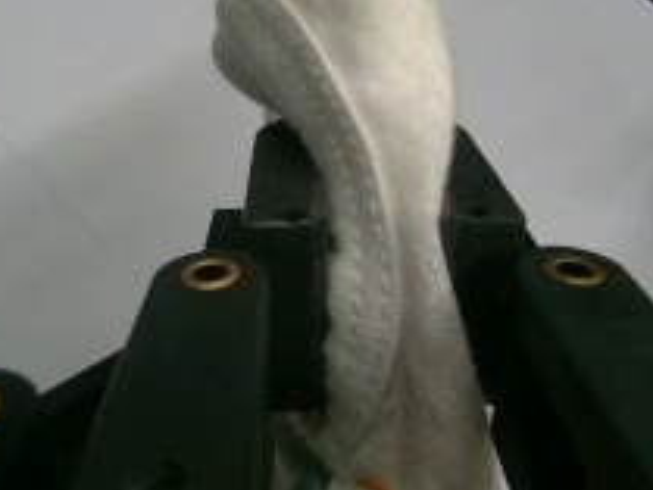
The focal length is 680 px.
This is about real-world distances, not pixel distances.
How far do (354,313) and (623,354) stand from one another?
0.111ft

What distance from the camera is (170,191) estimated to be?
284mm

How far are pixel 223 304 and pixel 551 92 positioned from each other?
1.189 feet

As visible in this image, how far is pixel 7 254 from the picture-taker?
0.251m

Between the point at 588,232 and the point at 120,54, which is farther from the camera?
the point at 588,232

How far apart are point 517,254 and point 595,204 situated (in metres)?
0.302

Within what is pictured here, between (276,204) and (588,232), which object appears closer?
(276,204)

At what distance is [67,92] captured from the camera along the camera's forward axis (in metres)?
0.288

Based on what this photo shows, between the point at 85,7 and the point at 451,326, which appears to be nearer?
the point at 451,326

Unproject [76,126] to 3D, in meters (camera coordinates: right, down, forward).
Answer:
(-0.105, -0.050, 0.282)

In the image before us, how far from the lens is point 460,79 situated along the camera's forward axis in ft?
1.221

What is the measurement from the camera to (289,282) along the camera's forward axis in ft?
0.275

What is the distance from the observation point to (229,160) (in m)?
0.300

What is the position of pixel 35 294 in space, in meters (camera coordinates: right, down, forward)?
(-0.107, 0.018, 0.248)

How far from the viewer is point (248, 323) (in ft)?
0.231

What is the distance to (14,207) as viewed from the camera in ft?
0.850

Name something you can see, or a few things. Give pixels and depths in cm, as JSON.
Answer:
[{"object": "folded hem", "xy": [367, 216], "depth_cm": 9.0}]

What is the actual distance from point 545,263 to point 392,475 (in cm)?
3.3
